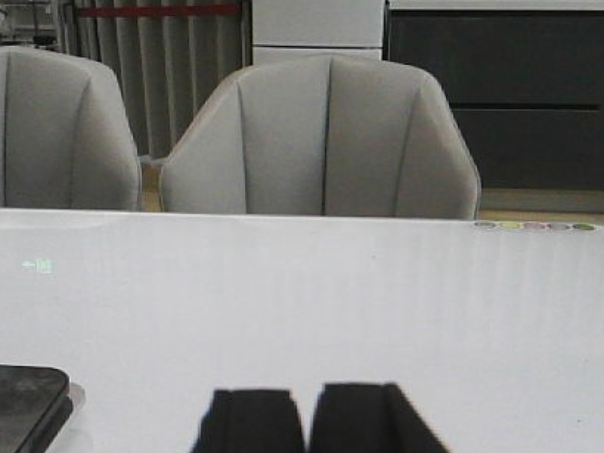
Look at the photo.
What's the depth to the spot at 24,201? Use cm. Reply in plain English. The camera sees the spot at 24,201 at a depth of 120.7 cm.
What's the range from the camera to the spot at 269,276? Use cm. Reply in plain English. Relative to the camera, the spot at 269,276 sits at a depth of 71.0 cm.
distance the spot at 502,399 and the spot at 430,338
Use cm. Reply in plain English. From the spot at 502,399 to the spot at 430,338 it is 9.6 cm.
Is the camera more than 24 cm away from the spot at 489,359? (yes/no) yes
